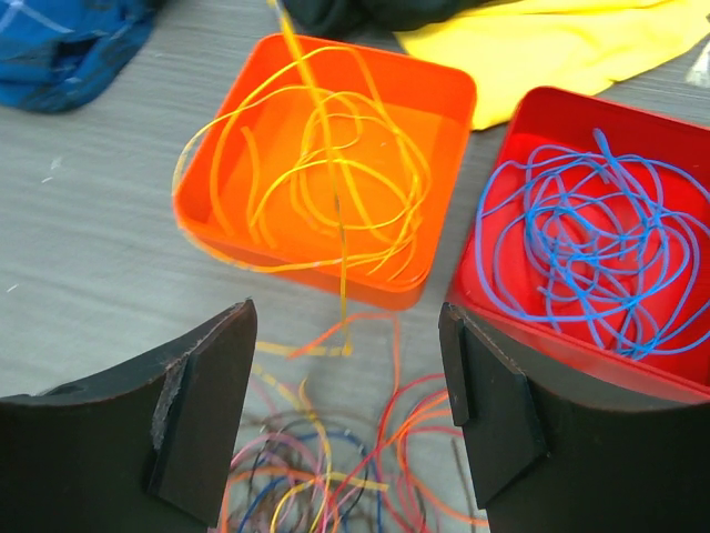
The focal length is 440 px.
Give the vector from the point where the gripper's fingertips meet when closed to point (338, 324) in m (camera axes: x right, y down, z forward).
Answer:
(-0.010, 0.025, 0.172)

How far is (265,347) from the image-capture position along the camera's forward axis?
1.045 ft

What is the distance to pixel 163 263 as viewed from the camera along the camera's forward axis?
13.64 inches

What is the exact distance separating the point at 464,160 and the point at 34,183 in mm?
377

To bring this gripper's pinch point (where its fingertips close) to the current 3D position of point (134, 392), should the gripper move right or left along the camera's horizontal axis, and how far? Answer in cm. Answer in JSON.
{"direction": "left", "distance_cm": 3.5}

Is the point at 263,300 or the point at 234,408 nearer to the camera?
the point at 234,408

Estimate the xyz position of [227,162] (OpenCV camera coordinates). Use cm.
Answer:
(-10.6, -8.5, 35.8)

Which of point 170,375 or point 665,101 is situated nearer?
point 170,375

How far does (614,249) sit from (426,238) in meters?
0.14

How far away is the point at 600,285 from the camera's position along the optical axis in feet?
1.05

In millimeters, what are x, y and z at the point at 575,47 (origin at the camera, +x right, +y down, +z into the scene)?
(188, -188, 369)

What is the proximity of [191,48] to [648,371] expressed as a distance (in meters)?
0.47

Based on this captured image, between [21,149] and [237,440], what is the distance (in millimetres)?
336

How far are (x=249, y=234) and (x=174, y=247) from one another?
2.45 inches

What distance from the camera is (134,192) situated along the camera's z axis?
37.2 cm

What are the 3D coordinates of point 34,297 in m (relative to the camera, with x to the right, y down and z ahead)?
(-0.256, 0.025, 0.342)

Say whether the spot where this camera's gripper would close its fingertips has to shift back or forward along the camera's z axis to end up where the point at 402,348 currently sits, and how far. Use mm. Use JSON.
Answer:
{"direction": "forward", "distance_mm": 164}

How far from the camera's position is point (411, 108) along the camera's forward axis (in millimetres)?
385

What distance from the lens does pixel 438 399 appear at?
0.30m

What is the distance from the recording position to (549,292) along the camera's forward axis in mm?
314

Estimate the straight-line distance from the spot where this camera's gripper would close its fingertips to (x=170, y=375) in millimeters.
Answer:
73

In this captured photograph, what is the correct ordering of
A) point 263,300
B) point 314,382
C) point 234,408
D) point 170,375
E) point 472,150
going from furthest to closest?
point 472,150 → point 263,300 → point 314,382 → point 234,408 → point 170,375

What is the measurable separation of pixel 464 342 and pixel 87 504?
0.10 metres

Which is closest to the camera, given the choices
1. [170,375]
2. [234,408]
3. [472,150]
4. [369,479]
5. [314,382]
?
[170,375]

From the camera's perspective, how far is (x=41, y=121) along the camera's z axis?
1.332 feet

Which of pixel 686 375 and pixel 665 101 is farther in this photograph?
pixel 665 101

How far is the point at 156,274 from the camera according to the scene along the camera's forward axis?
0.34 m
